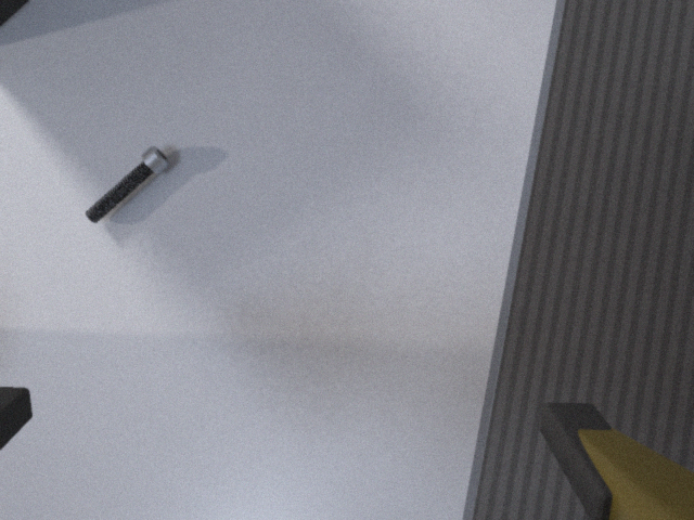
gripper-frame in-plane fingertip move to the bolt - 0.054 m to the left and 0.035 m up
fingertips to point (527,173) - 0.088 m
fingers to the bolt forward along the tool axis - 0.073 m
